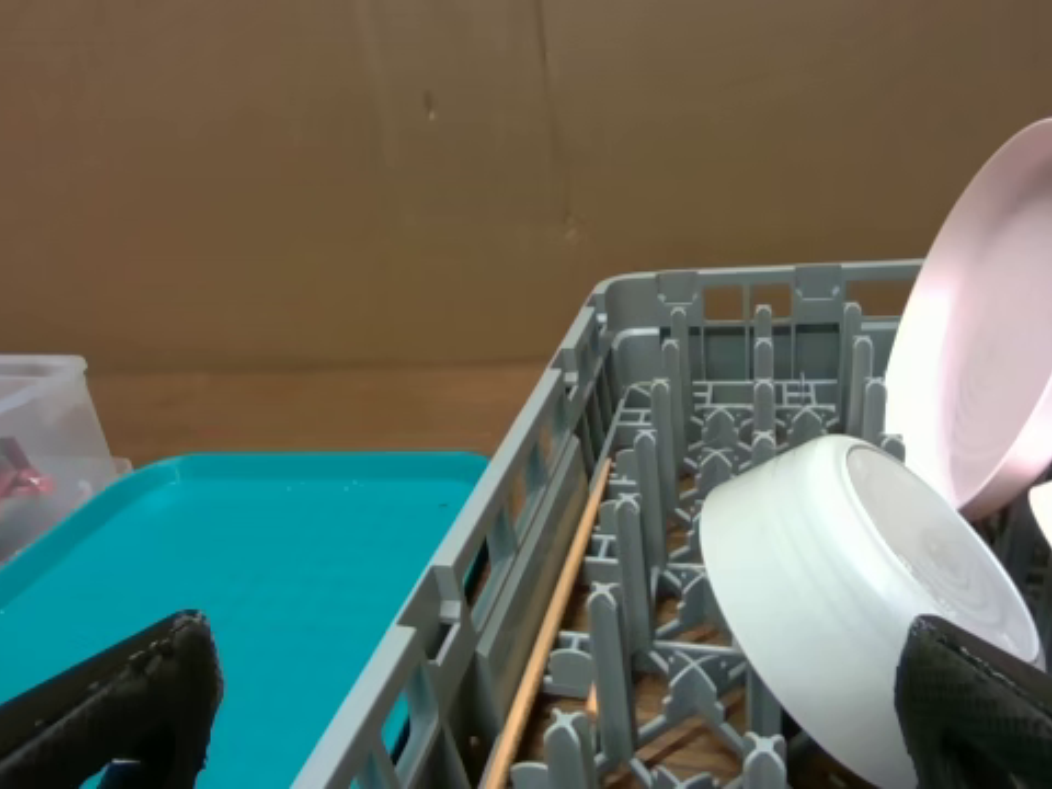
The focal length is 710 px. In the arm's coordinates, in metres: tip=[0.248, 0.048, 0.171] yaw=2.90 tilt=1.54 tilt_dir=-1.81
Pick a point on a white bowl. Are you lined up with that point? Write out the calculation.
White bowl: pixel (840, 551)
Spot straight below the gripper: below the image
Offset right in the image ≈ 0.072 m
Offset up in the image ≈ 0.090 m
Image right, in the arm's axes = (cos(yaw), sin(yaw)) = (cos(2.90), sin(2.90)) = (-0.971, 0.239)
Image up, in the arm's axes = (-sin(yaw), cos(yaw)) = (-0.239, -0.971)
Move = offset right × image right + offset up × image up = 0.072 × (-0.971, 0.239) + 0.090 × (-0.239, -0.971) = (-0.091, -0.070) m
Target = tip + move = (0.248, 0.048) + (-0.091, -0.070) = (0.157, -0.022) m
Length of the move = √((-0.091)² + (-0.070)²) = 0.115 m
Lined up (within 0.02 m)? 0.115 ≥ 0.02, so no
